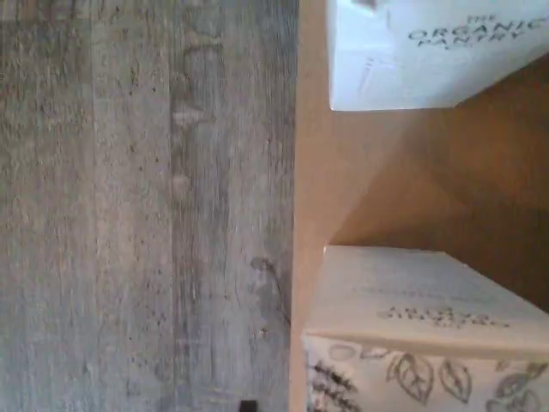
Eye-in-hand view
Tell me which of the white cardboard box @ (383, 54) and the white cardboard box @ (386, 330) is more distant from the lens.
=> the white cardboard box @ (383, 54)
